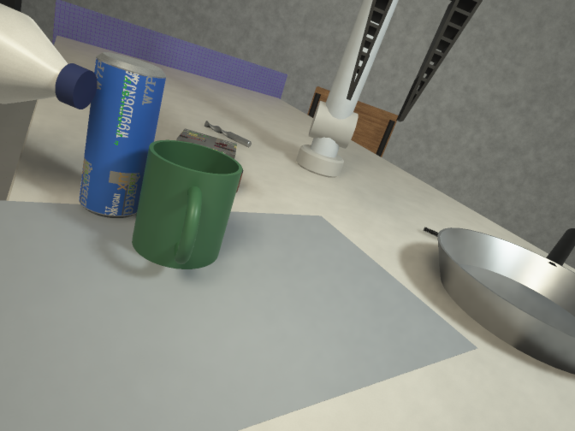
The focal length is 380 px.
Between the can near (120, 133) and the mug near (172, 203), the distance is 8.1 centimetres.
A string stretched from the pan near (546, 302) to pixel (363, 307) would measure 30.0 centimetres.
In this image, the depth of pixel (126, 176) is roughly 33.3 centimetres.
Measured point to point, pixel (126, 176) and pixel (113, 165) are 1.4 centimetres apart.
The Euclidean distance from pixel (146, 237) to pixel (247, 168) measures 32.5 centimetres.
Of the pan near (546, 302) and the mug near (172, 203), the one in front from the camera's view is the mug.
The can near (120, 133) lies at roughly 31.5 centimetres from the camera.
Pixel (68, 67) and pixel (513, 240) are 76.4 centimetres apart.
